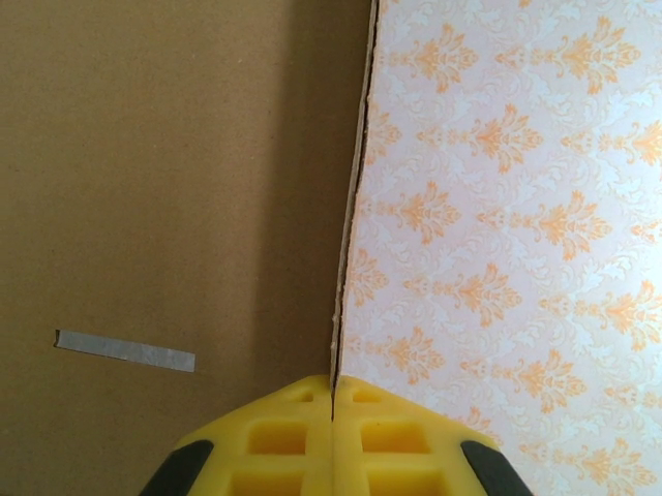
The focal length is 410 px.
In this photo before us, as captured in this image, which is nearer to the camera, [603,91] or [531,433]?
[603,91]

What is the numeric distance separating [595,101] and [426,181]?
0.152 metres

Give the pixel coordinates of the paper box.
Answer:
[177,186]

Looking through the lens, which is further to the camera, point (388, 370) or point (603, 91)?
point (388, 370)

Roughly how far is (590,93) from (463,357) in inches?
10.17

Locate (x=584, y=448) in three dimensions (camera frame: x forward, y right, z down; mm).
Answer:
(364, 227, 186)

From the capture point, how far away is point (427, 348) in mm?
401

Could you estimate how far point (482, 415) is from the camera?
1.281 feet

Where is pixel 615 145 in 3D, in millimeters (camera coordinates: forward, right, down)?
(335, 235, -83)

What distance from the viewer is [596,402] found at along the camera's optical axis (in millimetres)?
358

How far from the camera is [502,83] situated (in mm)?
356

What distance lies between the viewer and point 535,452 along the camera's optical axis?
37.8 centimetres

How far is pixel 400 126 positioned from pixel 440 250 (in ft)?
0.409

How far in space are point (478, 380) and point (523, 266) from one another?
0.119 metres

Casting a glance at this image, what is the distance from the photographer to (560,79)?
1.123 feet

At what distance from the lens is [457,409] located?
397mm

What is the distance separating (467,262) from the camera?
1.250 ft

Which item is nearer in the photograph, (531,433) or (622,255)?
(622,255)
